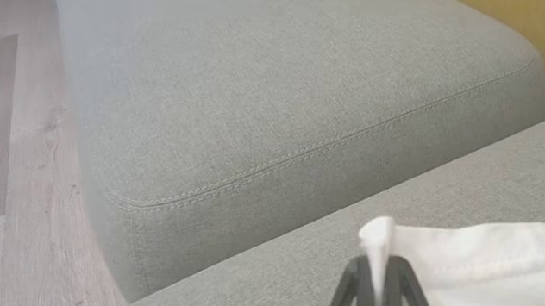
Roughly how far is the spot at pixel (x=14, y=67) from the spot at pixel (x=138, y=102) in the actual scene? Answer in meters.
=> About 1.412 meters, straight-line.
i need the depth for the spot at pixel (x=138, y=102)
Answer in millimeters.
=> Somewhere near 509 millimeters.
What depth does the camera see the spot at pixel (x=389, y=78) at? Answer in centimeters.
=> 46.3 centimeters from the camera.
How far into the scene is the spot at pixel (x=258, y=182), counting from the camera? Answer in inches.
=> I'd estimate 16.1 inches.
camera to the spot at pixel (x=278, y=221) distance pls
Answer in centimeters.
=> 41.0 centimeters or so.
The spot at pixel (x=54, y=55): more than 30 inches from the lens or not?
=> Yes
